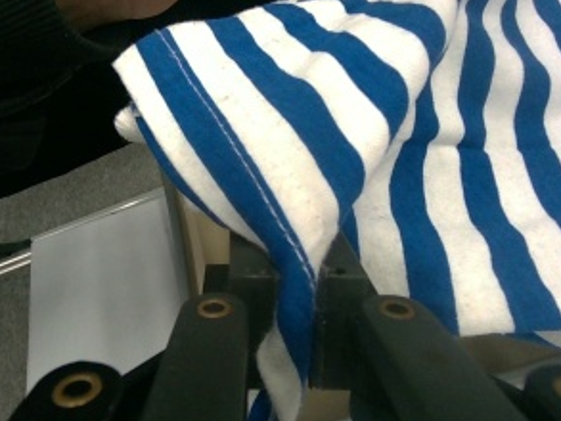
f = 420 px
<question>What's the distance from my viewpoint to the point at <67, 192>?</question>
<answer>50.5 in</answer>
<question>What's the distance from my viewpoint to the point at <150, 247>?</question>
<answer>11.2 in</answer>
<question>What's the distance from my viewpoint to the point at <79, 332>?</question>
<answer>10.1 in</answer>
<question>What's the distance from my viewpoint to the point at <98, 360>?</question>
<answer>9.6 in</answer>
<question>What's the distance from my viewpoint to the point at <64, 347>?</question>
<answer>9.9 in</answer>
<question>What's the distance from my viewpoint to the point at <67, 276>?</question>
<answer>11.1 in</answer>
